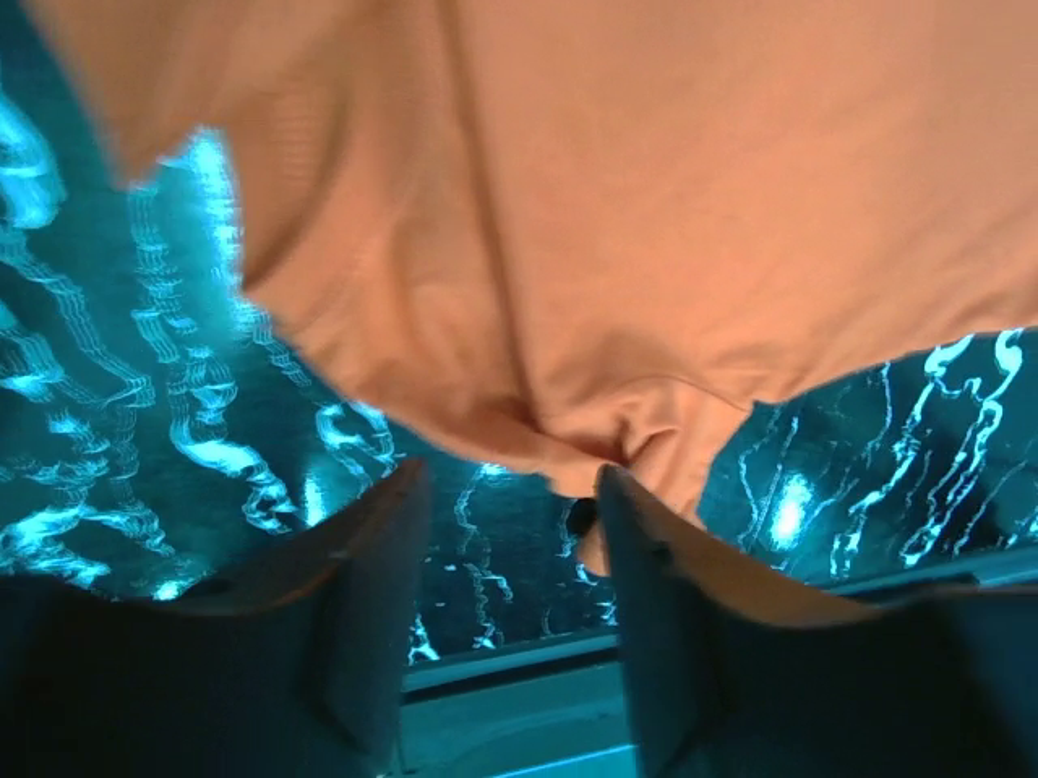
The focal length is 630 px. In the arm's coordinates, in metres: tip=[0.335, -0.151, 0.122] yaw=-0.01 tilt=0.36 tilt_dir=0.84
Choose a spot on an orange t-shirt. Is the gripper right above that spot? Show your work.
Orange t-shirt: at (553, 230)
Spot straight below the gripper: (449, 294)
Error right in the image ~ 0.040 m
Error up in the image ~ 0.021 m
Image right, in the arm's axes = (cos(yaw), sin(yaw)) = (cos(-0.01), sin(-0.01)) = (1.000, -0.010)
Image up, in the arm's axes = (-sin(yaw), cos(yaw)) = (0.010, 1.000)
Move = error right * image right + error up * image up = 0.040 * (1.000, -0.010) + 0.021 * (0.010, 1.000) = (0.040, 0.021) m
Goal = tip + move = (0.335, -0.151) + (0.040, 0.021) = (0.375, -0.130) m
Length of the move = sqrt(0.040**2 + 0.021**2) = 0.045 m
Lined up (within 0.02 m)? 0.045 >= 0.02, so no
